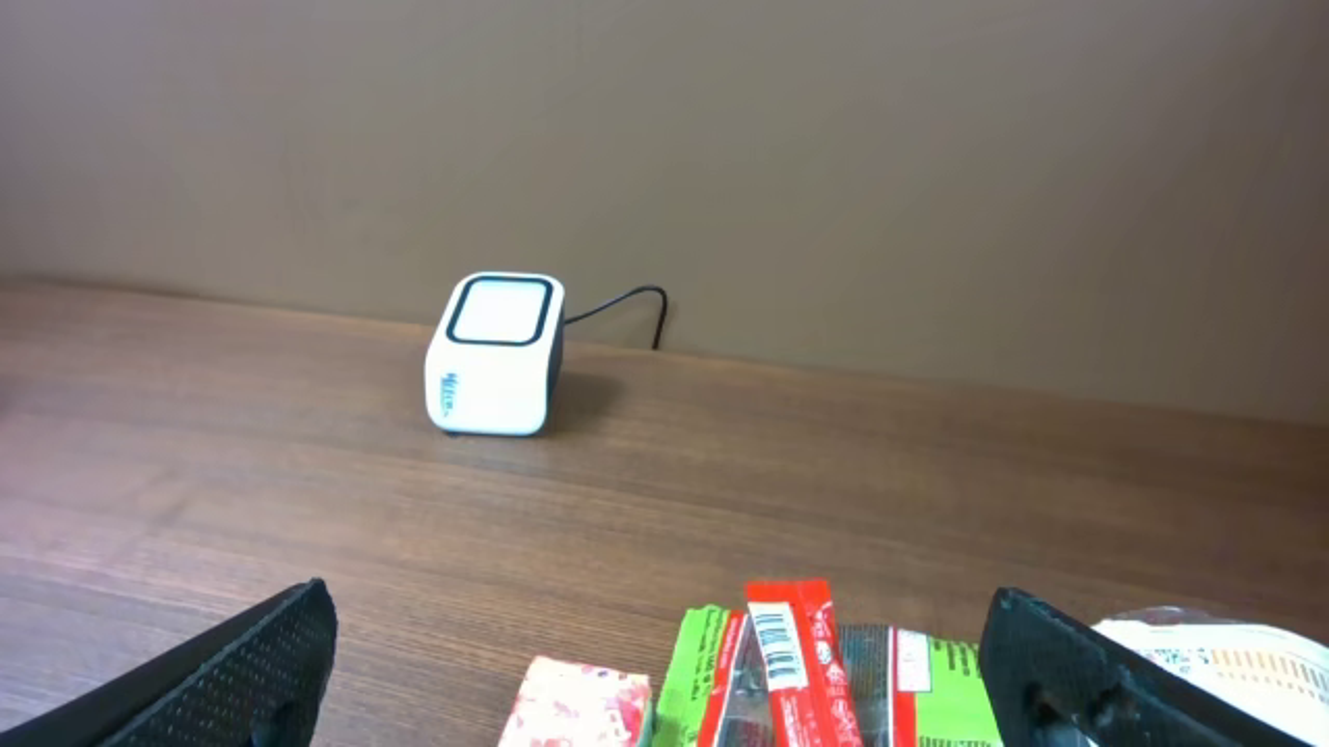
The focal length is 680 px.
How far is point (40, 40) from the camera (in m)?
0.648
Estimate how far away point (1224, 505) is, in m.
0.445
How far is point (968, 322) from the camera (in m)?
0.581
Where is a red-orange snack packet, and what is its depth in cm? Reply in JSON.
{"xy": [792, 609], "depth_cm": 26.0}
